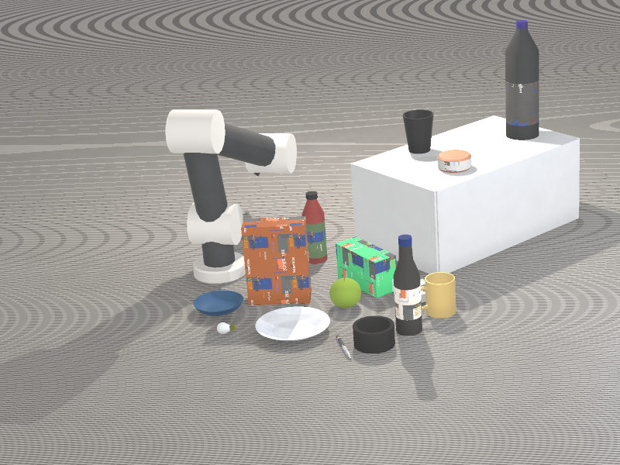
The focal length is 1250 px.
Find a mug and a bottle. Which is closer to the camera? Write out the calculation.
Mug: at (439, 294), depth ≈ 288.4 cm
Bottle: at (315, 229), depth ≈ 321.2 cm
Depths: 288.4 < 321.2
Answer: mug
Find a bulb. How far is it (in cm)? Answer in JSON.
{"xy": [225, 328], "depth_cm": 289.9}
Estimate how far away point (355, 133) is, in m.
4.235
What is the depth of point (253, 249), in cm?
298.9
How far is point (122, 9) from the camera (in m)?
6.410
